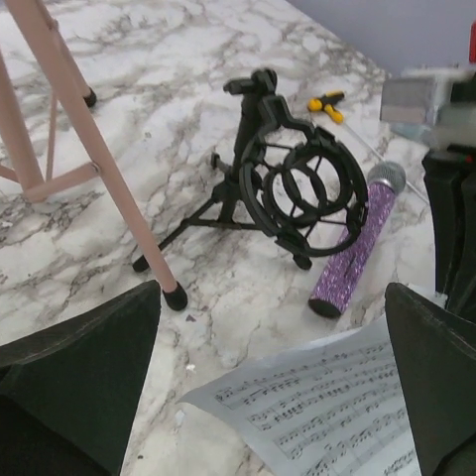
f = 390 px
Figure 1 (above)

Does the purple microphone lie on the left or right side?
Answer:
right
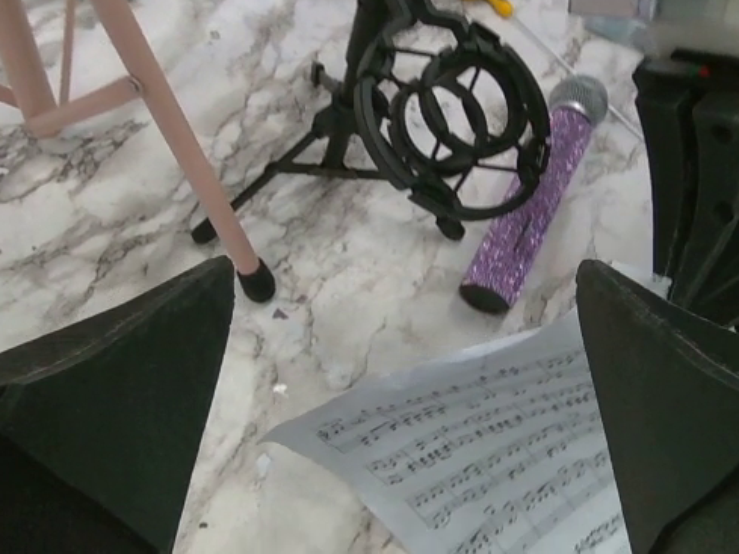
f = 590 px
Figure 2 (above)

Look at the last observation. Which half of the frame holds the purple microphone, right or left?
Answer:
right
